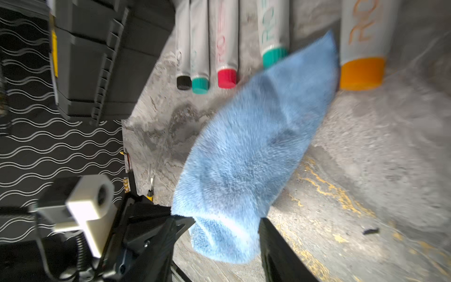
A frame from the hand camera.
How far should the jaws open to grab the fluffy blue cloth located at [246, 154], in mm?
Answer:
111 millimeters
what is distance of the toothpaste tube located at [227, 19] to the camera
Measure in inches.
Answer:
8.9 inches
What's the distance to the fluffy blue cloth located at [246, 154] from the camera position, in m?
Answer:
0.180 meters
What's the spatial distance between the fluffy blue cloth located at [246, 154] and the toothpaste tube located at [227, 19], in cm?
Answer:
18.4 centimeters
